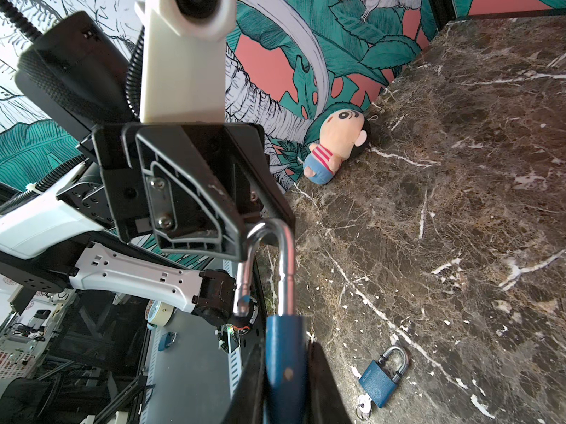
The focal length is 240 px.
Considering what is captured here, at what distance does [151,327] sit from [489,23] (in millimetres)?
1163

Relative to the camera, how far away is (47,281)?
0.342m

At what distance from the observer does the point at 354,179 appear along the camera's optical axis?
53.1 centimetres

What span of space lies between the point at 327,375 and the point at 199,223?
0.337 feet

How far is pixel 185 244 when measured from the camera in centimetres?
12.8

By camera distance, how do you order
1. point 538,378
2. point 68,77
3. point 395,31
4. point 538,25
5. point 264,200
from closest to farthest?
point 264,200, point 68,77, point 538,378, point 538,25, point 395,31

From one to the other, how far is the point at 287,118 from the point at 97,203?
1.685 ft

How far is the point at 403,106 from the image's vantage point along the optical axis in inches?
21.13

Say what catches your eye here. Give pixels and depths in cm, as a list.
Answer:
- blue padlock (284, 363): 6.9 cm
- key (361, 404): 30.7 cm

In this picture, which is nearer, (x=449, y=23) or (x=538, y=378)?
(x=538, y=378)

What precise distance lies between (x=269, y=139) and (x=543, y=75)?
52.3 cm

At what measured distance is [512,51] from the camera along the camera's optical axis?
0.421 metres

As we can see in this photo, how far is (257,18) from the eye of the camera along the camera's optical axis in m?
0.522

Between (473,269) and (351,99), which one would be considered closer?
(473,269)

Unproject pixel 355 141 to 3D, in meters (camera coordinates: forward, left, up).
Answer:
(0.506, -0.153, 0.139)

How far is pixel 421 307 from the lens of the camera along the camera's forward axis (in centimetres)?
31.9

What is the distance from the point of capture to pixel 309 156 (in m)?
0.570

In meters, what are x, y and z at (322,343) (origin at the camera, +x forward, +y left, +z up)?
(0.390, -0.066, -0.206)
